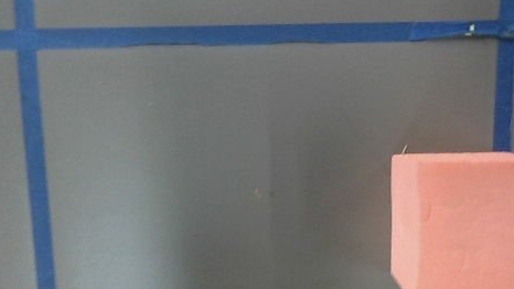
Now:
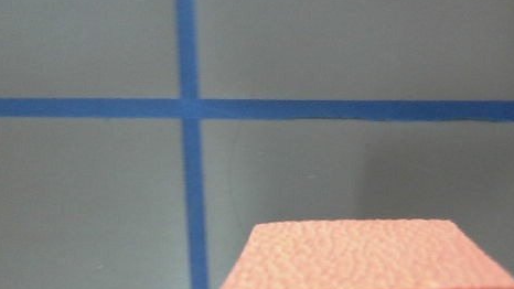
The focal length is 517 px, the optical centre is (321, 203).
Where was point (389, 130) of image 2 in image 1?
[225, 55]
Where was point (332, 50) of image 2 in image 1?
out of view
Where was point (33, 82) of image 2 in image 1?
out of view
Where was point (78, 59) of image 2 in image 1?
out of view
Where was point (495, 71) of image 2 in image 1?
out of view
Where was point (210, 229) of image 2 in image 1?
[56, 160]
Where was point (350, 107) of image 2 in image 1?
[185, 33]
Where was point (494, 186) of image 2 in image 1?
[326, 104]
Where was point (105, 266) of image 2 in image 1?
out of view
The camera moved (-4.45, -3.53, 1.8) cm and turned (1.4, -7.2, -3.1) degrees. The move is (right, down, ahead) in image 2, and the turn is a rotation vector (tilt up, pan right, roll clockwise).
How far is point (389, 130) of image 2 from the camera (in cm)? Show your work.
Match in image 1: (225, 55)
Lens distortion: small
Corrected for the turn = (225, 55) rotated by (-1.4, 7.2, 3.1) degrees = (299, 67)
Shift in x = 299 − 389 = -90 px
Pixels from centre = 299 − 321 = -22 px
Depth = (focal length × move right − pixels from centre × move ahead) ÷ shift = (517 × (-4.45) − (-22) × 1.8) ÷ (-90) = (-2300.65 − (-39.6)) ÷ (-90) = -2261.05 ÷ (-90) = 25.1 cm
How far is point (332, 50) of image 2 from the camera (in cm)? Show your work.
Match in image 1: out of view, so can't triangulate
Depth by eye ≈ 24.8 cm
